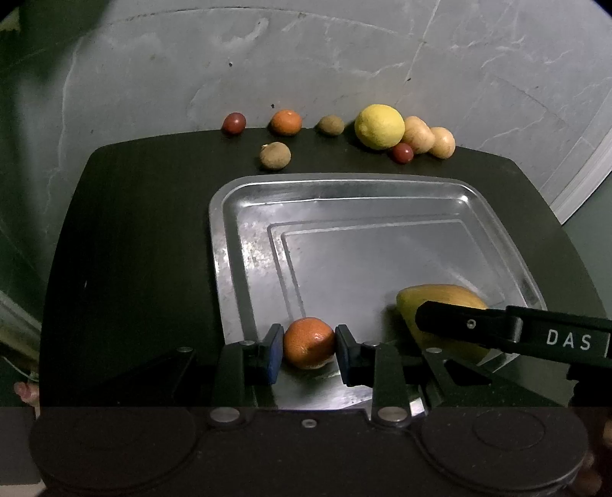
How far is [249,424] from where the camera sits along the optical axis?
56 millimetres

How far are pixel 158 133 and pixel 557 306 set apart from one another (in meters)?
0.500

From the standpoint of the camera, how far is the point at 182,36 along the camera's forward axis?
0.584 feet

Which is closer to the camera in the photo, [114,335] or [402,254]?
[114,335]

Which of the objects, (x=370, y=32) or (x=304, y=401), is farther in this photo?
(x=370, y=32)

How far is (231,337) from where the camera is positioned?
0.151 meters

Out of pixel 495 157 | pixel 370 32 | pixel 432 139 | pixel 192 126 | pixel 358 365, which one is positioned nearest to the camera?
pixel 358 365

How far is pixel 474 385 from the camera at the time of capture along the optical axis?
0.246 ft

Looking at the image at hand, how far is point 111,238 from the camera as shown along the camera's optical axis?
18.3 cm

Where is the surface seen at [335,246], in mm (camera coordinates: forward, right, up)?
(222, 18, 14)

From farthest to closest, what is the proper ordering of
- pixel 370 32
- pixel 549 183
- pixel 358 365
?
pixel 549 183 → pixel 370 32 → pixel 358 365

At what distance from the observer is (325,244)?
221mm

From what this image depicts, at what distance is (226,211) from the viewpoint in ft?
0.669

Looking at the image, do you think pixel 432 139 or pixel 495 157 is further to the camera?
pixel 495 157

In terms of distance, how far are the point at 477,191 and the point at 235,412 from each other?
0.346 m

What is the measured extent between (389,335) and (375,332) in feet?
0.035

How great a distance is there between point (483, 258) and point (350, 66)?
24.6 centimetres

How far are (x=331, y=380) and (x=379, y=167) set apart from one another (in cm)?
22.8

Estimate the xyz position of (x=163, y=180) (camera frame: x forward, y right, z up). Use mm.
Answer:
(225, -133, 75)

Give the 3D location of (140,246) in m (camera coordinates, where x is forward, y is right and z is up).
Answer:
(0.185, -0.127, 0.013)

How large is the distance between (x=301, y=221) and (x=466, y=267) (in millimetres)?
159

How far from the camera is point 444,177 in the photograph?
320 millimetres

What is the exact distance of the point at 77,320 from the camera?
14.3 cm
